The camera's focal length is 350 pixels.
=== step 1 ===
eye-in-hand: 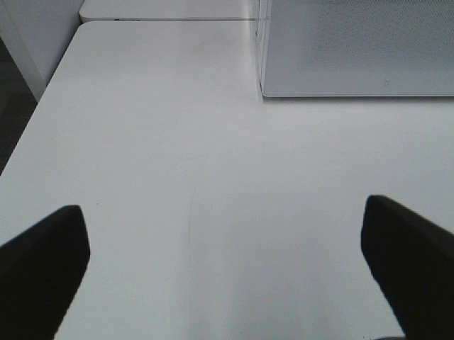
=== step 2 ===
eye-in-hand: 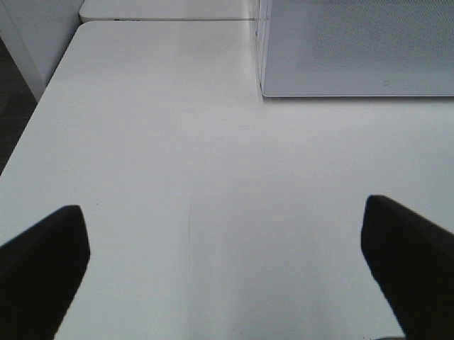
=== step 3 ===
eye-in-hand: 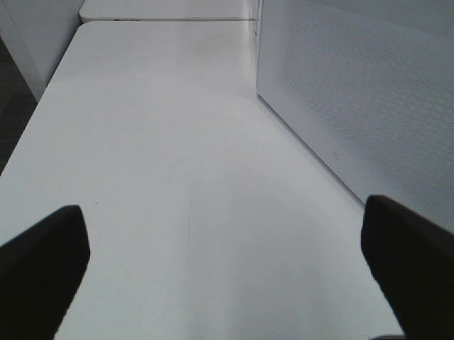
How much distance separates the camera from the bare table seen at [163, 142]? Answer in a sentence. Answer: The distance from the camera to the bare table seen at [163, 142] is 49.4cm.
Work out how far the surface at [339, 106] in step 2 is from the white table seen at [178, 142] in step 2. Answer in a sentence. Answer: The surface at [339, 106] in step 2 and the white table seen at [178, 142] in step 2 are 24.9cm apart.
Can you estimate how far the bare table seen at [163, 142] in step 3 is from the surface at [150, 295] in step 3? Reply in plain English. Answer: Straight-line distance, the surface at [150, 295] in step 3 to the bare table seen at [163, 142] in step 3: 21.1cm.
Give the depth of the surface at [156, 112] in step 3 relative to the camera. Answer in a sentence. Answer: From the lens, the surface at [156, 112] in step 3 is about 53.6cm away.
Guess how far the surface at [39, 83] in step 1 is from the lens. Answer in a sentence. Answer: Along the camera's viewing axis, the surface at [39, 83] in step 1 is 58.5cm out.
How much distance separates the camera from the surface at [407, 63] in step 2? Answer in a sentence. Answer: The scene depth at the surface at [407, 63] in step 2 is 48.1cm.
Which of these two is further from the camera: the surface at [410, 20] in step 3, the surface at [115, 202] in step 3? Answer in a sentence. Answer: When the surface at [410, 20] in step 3 and the surface at [115, 202] in step 3 are compared by camera distance, the farther is the surface at [115, 202] in step 3.
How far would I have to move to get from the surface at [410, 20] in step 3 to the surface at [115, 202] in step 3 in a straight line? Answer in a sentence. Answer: From the surface at [410, 20] in step 3 to the surface at [115, 202] in step 3 it is 35.8cm.
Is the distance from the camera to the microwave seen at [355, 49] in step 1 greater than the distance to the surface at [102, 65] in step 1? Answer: No
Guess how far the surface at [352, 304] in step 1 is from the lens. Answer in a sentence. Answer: From the lens, the surface at [352, 304] in step 1 is about 34.8cm away.
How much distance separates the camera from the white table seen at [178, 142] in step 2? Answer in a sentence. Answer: By my estimate, the white table seen at [178, 142] in step 2 is 49.4cm from the camera.
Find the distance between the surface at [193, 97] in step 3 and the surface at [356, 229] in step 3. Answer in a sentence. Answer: The distance separating the surface at [193, 97] in step 3 and the surface at [356, 229] in step 3 is roughly 31.0cm.
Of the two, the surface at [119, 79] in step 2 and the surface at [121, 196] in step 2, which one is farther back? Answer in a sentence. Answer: When the surface at [119, 79] in step 2 and the surface at [121, 196] in step 2 are compared by camera distance, the farther is the surface at [119, 79] in step 2.
